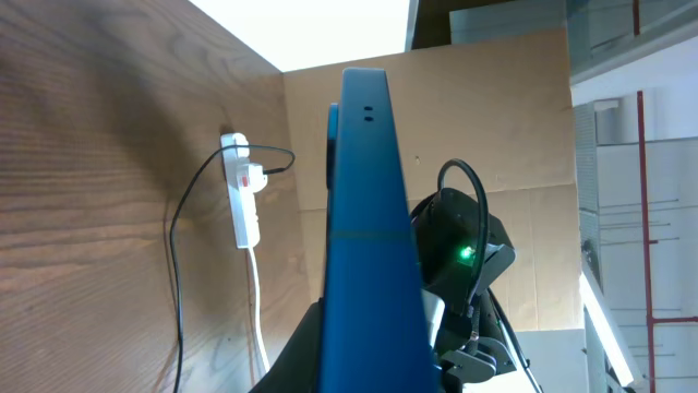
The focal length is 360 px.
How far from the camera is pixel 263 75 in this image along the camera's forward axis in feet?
2.841

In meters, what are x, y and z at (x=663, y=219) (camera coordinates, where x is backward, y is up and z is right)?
(-2.522, -0.165, 2.245)

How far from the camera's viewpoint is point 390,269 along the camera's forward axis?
0.071 m

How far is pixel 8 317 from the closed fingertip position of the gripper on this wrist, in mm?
309

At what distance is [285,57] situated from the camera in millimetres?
906

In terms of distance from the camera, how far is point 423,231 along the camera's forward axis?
25.0 centimetres

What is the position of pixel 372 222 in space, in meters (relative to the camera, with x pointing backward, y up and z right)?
(-0.079, -0.006, 0.005)

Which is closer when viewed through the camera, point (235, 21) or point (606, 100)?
point (235, 21)

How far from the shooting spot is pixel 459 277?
0.797 feet

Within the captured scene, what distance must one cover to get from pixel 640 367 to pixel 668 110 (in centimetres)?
190.9

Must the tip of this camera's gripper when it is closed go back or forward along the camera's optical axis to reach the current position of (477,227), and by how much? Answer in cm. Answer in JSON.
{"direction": "forward", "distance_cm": 15.0}

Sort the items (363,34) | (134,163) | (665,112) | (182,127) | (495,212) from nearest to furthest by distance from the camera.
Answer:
1. (134,163)
2. (182,127)
3. (363,34)
4. (495,212)
5. (665,112)

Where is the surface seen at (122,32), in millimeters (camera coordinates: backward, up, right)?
(-407, 191, -266)

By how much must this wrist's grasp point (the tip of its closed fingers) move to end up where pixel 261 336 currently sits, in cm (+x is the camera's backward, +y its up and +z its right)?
(-60.3, -24.3, -17.8)

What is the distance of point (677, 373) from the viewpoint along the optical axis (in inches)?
103.49

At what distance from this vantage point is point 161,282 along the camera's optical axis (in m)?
0.429

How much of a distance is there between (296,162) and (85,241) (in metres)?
0.743

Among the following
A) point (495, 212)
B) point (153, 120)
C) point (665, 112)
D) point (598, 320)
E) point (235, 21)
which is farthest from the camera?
point (598, 320)

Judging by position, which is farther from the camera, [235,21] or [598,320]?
[598,320]

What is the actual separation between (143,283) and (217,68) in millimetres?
405

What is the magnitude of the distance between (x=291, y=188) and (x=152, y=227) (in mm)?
589

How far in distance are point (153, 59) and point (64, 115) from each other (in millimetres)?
169

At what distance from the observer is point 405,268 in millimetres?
71

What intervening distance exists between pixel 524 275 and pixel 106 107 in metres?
0.976

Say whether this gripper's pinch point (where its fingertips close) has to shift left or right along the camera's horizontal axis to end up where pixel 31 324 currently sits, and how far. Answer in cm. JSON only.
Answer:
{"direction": "left", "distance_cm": 25.1}

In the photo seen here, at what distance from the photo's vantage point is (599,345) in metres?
2.830
